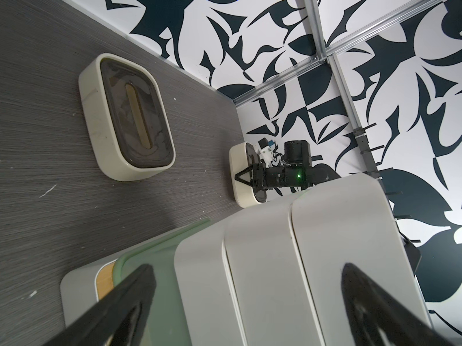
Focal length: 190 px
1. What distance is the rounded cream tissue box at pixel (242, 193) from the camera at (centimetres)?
I'd estimate 60.6 cm.
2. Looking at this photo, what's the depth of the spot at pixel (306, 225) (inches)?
I'd say 5.2 in.
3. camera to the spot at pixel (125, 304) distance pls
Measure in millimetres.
About 80 mm.
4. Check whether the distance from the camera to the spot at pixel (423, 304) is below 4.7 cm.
nope
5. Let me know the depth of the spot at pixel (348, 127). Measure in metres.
About 0.733 m from the camera.
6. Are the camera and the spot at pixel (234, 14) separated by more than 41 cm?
yep
